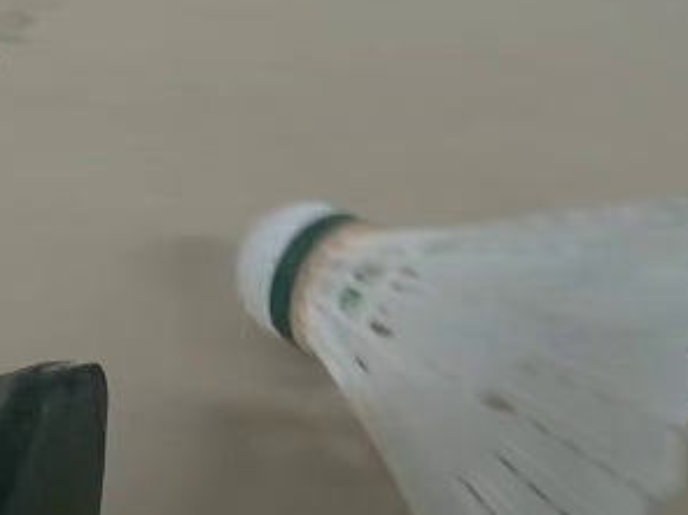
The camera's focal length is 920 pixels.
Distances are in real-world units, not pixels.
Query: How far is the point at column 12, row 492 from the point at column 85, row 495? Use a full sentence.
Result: Measured in 3D, the distance from the point at column 12, row 492 to the point at column 85, row 495 is 0.024 metres.
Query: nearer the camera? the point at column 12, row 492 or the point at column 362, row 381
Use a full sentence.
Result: From the camera's viewpoint, the closer of the point at column 12, row 492 and the point at column 362, row 381 is the point at column 12, row 492.
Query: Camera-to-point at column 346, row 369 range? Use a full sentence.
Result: The z-distance from the camera to the point at column 346, row 369 is 0.145 metres.
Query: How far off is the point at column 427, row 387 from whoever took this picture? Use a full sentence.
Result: In camera coordinates, the point at column 427, row 387 has a depth of 0.139 metres.
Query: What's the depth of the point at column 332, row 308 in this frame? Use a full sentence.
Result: The point at column 332, row 308 appears at a camera distance of 0.148 metres.
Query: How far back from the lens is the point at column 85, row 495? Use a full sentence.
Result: From the lens, the point at column 85, row 495 is about 0.093 metres away.
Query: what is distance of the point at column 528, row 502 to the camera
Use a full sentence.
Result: The point at column 528, row 502 appears at a camera distance of 0.134 metres.
